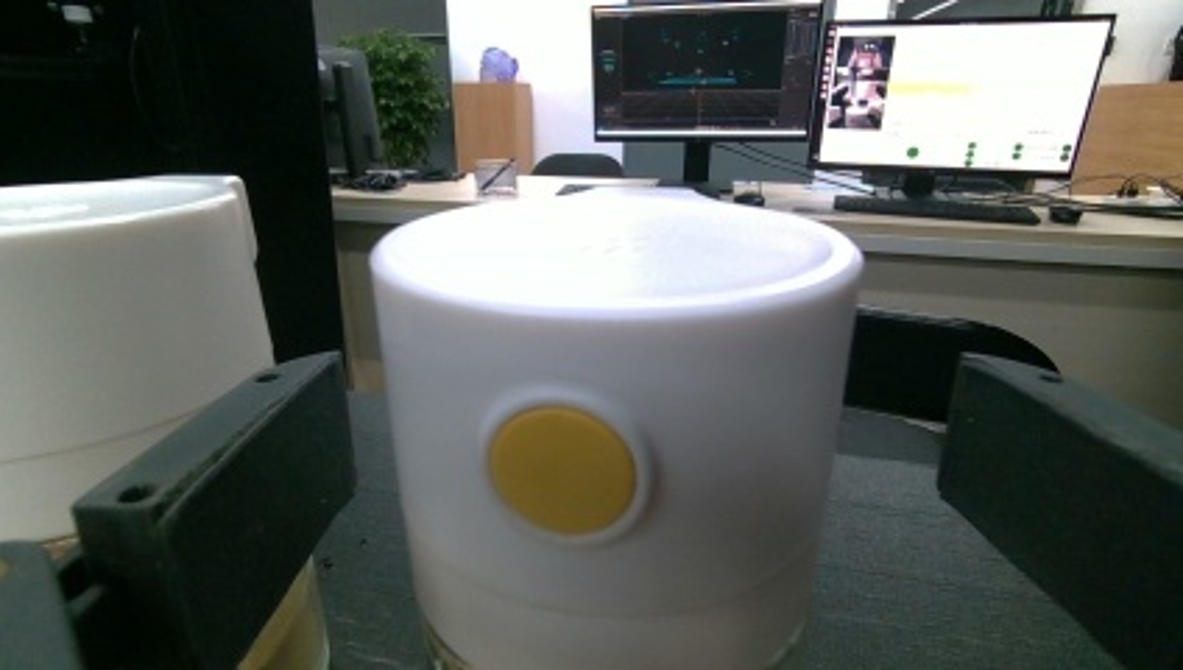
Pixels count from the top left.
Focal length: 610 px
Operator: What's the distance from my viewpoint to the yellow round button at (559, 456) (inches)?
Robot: 2.2 in, roughly.
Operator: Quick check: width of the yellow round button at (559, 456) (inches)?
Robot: My estimate is 0.5 in.
